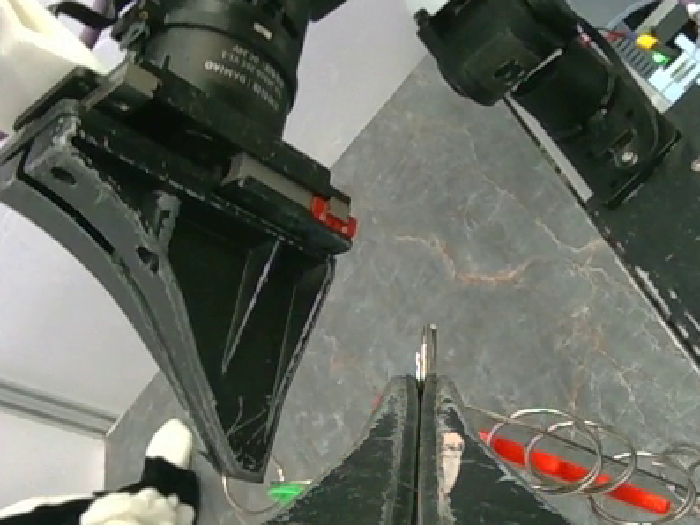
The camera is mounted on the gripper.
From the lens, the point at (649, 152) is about 49.7 centimetres away.
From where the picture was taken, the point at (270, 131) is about 25.2 centimetres away.
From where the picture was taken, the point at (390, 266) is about 70.3 centimetres away.
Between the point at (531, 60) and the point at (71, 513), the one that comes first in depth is the point at (531, 60).
